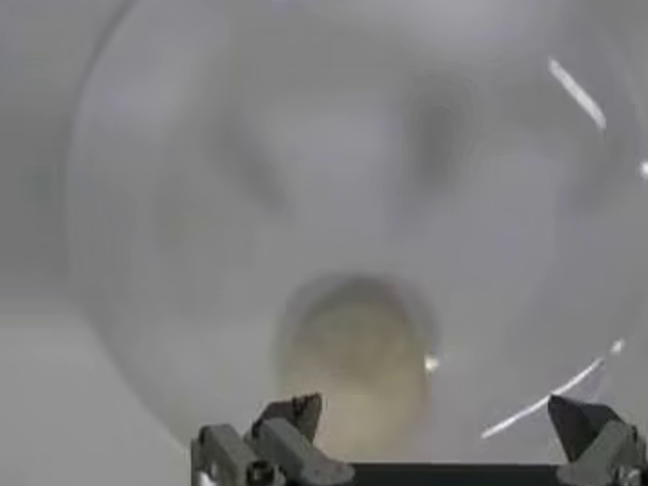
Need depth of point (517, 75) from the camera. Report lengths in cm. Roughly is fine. 33
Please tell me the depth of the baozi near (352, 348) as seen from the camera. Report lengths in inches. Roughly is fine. 12
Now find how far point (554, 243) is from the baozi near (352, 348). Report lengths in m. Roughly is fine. 0.13
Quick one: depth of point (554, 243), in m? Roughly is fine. 0.34
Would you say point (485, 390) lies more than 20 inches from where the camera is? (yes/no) no
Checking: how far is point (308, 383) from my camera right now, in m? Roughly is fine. 0.31
